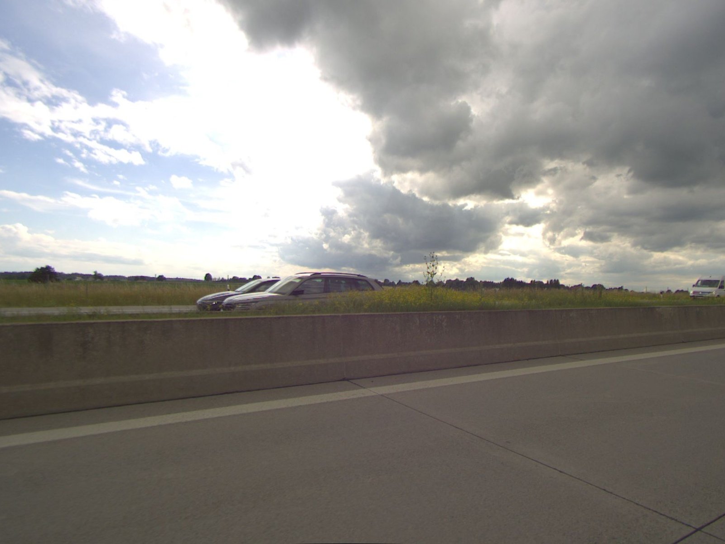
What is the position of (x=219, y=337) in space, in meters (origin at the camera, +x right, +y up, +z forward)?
(-1.82, -0.80, 5.61)

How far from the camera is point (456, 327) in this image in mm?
7803

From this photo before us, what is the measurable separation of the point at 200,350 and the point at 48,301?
18387 millimetres

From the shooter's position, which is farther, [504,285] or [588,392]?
[504,285]

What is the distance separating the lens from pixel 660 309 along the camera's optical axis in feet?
38.0

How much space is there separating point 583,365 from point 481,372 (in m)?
2.15

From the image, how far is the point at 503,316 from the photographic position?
849cm

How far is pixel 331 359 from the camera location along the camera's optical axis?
6454 millimetres

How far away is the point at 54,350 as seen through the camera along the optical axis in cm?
467

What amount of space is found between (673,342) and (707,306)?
319 cm

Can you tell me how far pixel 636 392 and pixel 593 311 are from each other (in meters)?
4.36

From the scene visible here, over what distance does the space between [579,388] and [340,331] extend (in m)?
3.36

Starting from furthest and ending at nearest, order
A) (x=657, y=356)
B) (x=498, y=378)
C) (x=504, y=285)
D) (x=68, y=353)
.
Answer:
1. (x=504, y=285)
2. (x=657, y=356)
3. (x=498, y=378)
4. (x=68, y=353)

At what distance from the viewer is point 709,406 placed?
220 inches

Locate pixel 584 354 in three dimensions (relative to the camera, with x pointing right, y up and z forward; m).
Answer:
(4.43, -1.58, 9.02)

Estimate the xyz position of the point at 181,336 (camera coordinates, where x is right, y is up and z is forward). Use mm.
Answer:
(-2210, -753, 5379)

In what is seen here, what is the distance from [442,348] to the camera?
7.55 metres

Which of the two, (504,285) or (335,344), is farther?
(504,285)

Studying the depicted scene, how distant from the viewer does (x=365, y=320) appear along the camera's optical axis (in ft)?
22.3

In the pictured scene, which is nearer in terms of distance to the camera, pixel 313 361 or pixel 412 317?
pixel 313 361

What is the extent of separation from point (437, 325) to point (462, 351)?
0.69m

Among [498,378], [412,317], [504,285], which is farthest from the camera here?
[504,285]

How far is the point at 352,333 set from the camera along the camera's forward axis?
6.69 metres
